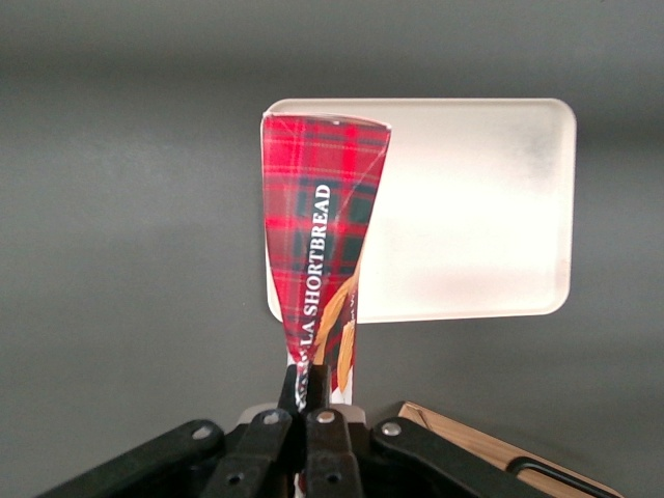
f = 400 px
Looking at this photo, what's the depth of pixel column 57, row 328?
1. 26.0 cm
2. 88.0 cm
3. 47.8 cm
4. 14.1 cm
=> 3
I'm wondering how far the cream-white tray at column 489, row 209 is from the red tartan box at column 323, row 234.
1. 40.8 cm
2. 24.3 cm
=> 1
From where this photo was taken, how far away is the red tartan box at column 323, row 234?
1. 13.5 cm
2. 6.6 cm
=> 1
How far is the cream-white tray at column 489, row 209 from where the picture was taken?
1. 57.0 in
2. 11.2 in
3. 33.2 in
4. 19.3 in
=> 4
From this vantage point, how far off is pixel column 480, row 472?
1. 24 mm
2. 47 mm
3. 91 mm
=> 3
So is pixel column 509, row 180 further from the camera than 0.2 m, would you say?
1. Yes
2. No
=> 1
